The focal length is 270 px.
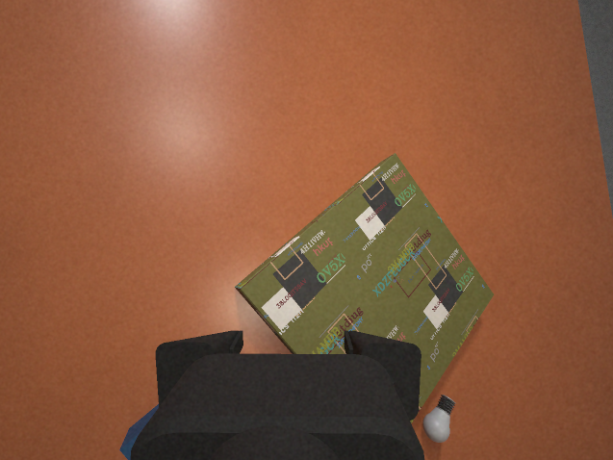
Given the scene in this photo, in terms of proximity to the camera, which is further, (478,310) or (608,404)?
(608,404)

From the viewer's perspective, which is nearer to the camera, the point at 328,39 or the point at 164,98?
the point at 164,98

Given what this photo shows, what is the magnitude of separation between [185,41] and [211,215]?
0.130 metres

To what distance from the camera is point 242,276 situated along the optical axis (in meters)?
0.193

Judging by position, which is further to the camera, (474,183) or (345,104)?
(474,183)

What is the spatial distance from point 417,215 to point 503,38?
1.033 ft

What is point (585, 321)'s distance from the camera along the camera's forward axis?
335mm

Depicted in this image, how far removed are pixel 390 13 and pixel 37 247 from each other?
0.360 metres

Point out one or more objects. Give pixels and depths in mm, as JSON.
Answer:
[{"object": "box", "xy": [372, 276], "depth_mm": 207}, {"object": "bulb", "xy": [439, 421], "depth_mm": 216}]

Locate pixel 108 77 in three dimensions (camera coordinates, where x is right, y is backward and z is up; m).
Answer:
(-0.129, -0.182, 0.099)

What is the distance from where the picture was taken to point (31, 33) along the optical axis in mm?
171

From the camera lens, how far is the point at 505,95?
344mm

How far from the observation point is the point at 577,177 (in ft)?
1.240

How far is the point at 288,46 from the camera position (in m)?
0.237

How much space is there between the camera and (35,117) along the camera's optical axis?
165mm

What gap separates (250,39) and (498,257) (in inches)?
12.55

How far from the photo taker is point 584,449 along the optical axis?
0.299 meters

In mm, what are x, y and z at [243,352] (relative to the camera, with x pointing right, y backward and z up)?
(-42, -186, -84)
